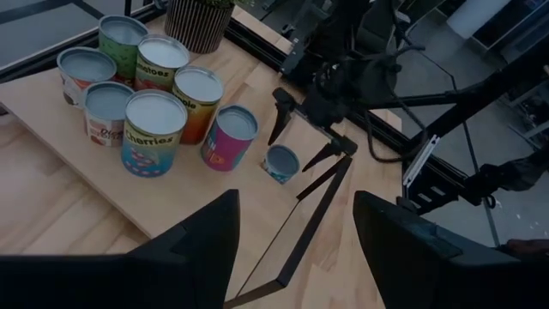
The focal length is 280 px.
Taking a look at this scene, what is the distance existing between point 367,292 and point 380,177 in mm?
298

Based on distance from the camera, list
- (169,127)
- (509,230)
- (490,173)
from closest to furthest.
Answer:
(169,127), (490,173), (509,230)

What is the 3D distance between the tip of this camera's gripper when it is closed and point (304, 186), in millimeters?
449

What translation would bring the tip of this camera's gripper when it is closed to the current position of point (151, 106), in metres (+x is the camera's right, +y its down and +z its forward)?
(-0.154, -0.078, 0.210)

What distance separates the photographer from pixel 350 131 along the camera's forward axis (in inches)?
29.53

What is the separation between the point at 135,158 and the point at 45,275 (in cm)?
33.7

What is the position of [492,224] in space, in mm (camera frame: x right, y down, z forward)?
(2028, 628, 2576)

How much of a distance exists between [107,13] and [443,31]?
5.73 m

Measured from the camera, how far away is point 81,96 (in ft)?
1.17

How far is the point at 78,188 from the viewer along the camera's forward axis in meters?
0.36

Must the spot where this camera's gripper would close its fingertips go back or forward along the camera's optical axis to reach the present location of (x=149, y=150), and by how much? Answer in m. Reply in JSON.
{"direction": "forward", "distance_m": 0.215}

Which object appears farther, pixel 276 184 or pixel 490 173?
pixel 490 173

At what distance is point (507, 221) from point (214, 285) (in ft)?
11.73

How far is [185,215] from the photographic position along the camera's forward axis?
368 millimetres

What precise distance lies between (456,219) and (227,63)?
8.073ft

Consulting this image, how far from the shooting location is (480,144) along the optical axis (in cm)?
360.1

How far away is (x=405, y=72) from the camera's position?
3.83 m

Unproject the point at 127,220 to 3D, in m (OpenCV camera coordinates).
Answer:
(-0.199, 0.084, 0.368)

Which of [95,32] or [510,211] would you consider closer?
[95,32]

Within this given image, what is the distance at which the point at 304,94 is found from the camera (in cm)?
74.2

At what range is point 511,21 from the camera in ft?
16.44

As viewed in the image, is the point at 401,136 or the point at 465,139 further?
the point at 465,139

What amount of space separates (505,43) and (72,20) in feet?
22.38

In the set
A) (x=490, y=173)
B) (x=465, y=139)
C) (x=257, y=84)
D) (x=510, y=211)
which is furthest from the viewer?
(x=465, y=139)

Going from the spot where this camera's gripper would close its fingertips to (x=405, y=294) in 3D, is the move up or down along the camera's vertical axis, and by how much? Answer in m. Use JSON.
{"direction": "down", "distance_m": 0.018}

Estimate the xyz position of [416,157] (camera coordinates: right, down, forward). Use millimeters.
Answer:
(373, 0, 737)

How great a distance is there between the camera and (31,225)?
0.32 metres
